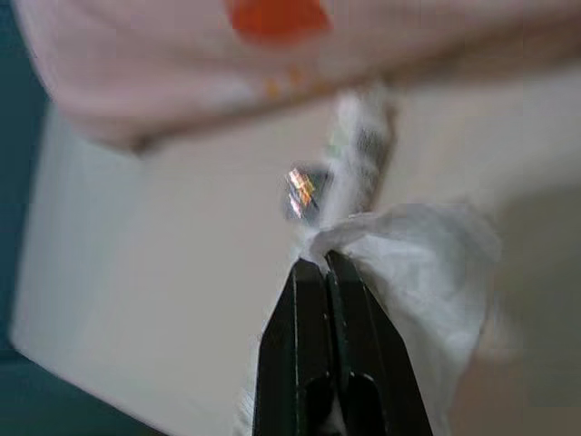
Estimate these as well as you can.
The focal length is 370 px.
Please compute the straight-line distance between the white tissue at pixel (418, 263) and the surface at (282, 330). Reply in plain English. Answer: The distance separating the white tissue at pixel (418, 263) and the surface at (282, 330) is roughly 4.6 cm.
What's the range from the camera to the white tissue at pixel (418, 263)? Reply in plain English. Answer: The z-distance from the camera to the white tissue at pixel (418, 263) is 10.0 cm.
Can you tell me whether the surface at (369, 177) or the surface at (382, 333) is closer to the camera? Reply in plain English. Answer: In this photo, of the surface at (369, 177) and the surface at (382, 333), the one closer to the camera is the surface at (382, 333).
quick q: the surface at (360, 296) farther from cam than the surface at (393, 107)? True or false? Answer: False.
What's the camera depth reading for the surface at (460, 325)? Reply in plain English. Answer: In this image, the depth of the surface at (460, 325) is roughly 9.9 cm.
